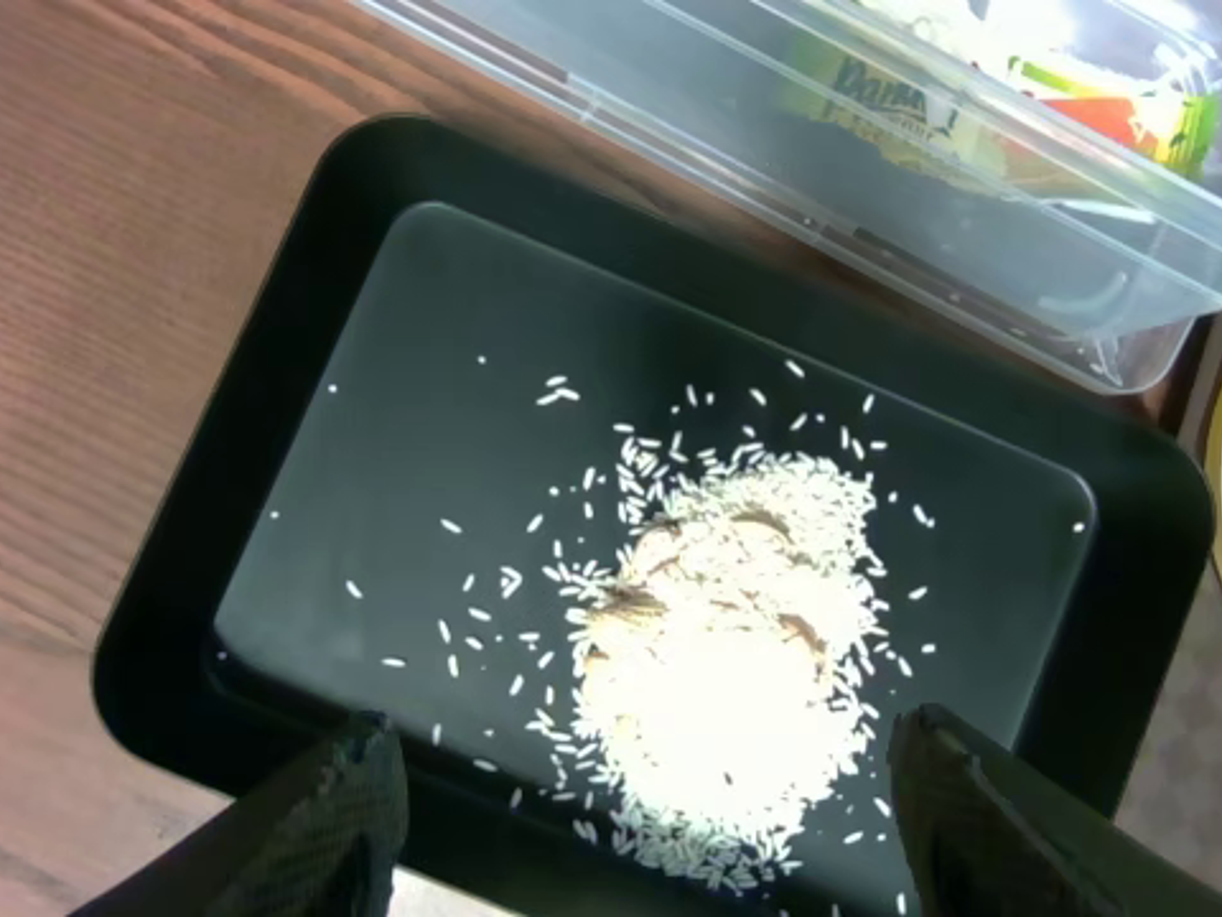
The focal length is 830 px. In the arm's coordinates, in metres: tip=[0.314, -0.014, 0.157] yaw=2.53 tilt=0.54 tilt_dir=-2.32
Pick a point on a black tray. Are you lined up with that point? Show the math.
Black tray: at (204, 587)
Going straight down, the gripper lands at: (594, 611)
Offset right in the image ≈ -0.119 m
Offset up in the image ≈ 0.007 m
Image right, in the arm's axes = (cos(yaw), sin(yaw)) = (cos(2.53), sin(2.53)) = (-0.819, 0.574)
Image up, in the arm's axes = (-sin(yaw), cos(yaw)) = (-0.574, -0.819)
Move = offset right × image right + offset up × image up = -0.119 × (-0.819, 0.574) + 0.007 × (-0.574, -0.819) = (0.093, -0.074) m
Target = tip + move = (0.314, -0.014) + (0.093, -0.074) = (0.407, -0.088) m
Distance to move = √(0.093² + (-0.074)²) = 0.119 m
Lined up (within 0.02 m)? 0.119 ≥ 0.02, so no
